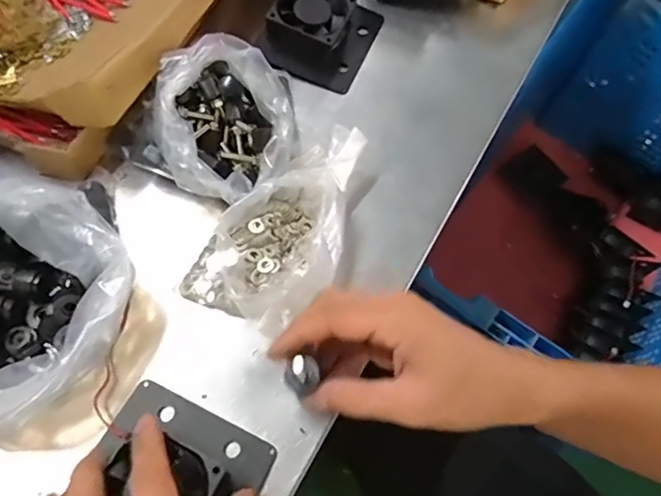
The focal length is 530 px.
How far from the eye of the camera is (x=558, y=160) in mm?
985

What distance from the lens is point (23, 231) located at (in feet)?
1.124

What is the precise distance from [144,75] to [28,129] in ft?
0.354

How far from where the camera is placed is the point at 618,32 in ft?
2.688

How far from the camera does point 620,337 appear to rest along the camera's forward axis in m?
0.777

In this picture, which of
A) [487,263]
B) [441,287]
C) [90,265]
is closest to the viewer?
[90,265]

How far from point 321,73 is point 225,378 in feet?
0.871

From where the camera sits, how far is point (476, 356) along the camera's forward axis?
0.282 m

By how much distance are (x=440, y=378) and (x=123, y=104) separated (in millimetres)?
277

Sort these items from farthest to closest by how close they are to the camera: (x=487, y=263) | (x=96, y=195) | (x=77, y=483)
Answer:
1. (x=487, y=263)
2. (x=96, y=195)
3. (x=77, y=483)

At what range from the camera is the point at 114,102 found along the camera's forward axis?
1.189ft

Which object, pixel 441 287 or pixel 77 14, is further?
pixel 441 287

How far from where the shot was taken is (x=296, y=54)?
0.456 meters

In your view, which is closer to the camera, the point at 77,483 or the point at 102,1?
the point at 77,483

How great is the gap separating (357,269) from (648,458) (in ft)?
0.731

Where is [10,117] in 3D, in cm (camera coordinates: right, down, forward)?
(-24.2, -9.9, 40.0)

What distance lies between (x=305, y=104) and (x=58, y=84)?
19.3 cm

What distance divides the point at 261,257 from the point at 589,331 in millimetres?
614

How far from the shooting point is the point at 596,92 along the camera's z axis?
0.897 metres

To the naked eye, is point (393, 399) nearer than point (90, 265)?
Yes

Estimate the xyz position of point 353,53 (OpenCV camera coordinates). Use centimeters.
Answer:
(2.0, -17.0, 46.4)

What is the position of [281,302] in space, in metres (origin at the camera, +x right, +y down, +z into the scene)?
(-0.031, 0.034, 0.333)

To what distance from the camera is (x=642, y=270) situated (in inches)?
32.50
